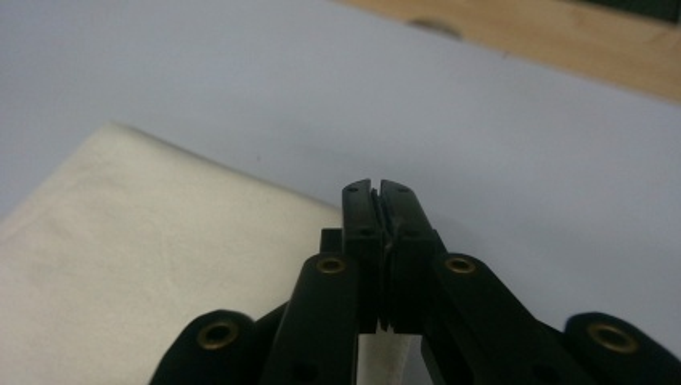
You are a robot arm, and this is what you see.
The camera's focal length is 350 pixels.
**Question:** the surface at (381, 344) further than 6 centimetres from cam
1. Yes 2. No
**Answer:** 1. Yes

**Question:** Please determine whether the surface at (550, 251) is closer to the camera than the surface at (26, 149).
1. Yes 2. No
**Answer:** 1. Yes

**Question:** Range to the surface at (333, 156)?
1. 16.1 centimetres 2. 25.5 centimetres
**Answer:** 1. 16.1 centimetres

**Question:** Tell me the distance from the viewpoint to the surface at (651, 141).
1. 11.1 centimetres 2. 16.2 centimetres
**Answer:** 2. 16.2 centimetres

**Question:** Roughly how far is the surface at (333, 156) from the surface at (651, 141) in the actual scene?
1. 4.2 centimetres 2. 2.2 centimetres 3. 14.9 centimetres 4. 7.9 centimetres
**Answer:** 3. 14.9 centimetres

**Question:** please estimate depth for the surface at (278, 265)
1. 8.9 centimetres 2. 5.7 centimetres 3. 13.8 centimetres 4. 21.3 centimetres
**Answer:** 3. 13.8 centimetres

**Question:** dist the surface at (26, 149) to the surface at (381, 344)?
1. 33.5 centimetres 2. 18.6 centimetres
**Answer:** 2. 18.6 centimetres

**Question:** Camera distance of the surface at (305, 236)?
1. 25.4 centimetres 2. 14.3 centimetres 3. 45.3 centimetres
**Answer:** 2. 14.3 centimetres

